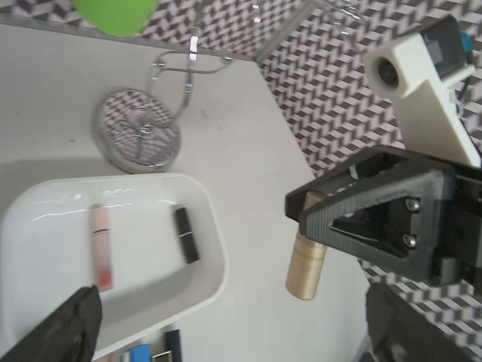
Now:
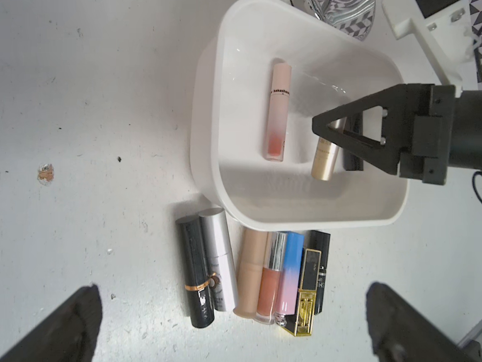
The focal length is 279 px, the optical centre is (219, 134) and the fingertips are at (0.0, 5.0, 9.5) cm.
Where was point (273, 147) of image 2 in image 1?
[103, 279]
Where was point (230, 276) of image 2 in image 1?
out of view
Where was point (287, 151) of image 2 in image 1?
[116, 278]
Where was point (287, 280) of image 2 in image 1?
out of view
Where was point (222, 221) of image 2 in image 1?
out of view
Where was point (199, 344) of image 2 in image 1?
out of view
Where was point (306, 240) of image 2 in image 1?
[158, 346]
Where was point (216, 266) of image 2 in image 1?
out of view
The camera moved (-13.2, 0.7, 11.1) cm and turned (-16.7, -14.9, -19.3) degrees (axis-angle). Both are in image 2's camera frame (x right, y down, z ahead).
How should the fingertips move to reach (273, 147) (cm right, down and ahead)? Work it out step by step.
Same point in image 1: (103, 279)
Lens distortion: small
Corrected for the turn = (103, 279) rotated by (16.7, 14.9, 19.3) degrees = (164, 154)
Disparity in x = 164 - 273 = -109 px
Pixels from centre = 164 - 219 = -55 px
Depth = (focal length × move right - pixels from centre × move ahead) / disparity = (279 × (-13.2) - (-55) × 11.1) / (-109) = (-3682.8 - (-610.5)) / (-109) = -3072.3 / (-109) = 28.2 cm
Right of the camera = (x - centre x) × depth / focal length = (273 - 219) × 28.2 / 279 = 5.5 cm
Down from the camera = (y - centre y) × depth / focal length = (147 - 134) × 28.2 / 279 = 1.3 cm
Offset = (right, down, depth) - fingertips = (5.5, 1.3, 28.2) - (0.0, 5.0, 9.5) = (5.5, -3.7, 18.7) cm
Would closing now pinch that exact spot? no
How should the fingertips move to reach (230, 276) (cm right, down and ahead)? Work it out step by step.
Same point in image 1: out of view, so can't triangulate
Estimated depth ≈ 23.8 cm
Right of the camera ≈ 0.8 cm
Down from the camera ≈ 11.3 cm
Offset = (right, down, depth) - fingertips = (0.8, 11.3, 23.8) - (0.0, 5.0, 9.5) = (0.8, 6.3, 14.3) cm
Would closing now pinch that exact spot? no
